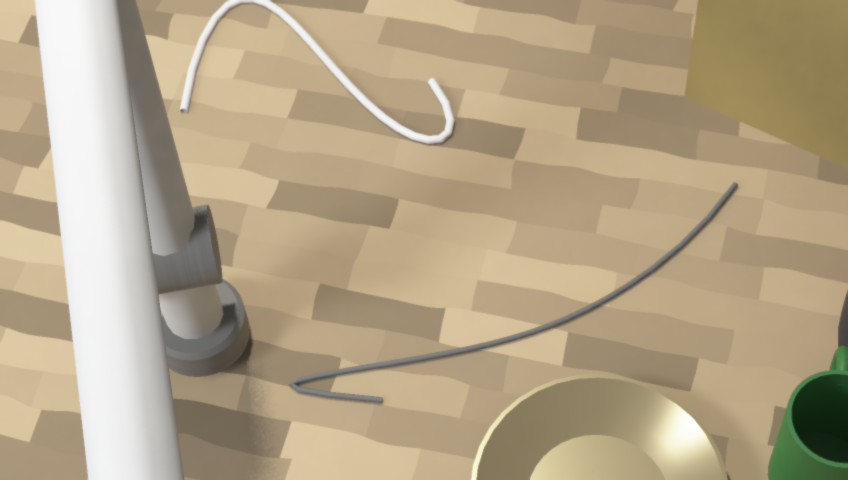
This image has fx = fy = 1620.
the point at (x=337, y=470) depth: 116cm
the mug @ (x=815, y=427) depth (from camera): 115cm
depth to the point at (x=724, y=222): 125cm
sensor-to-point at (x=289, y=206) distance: 128cm
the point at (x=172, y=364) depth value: 120cm
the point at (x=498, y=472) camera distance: 114cm
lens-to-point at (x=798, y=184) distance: 127cm
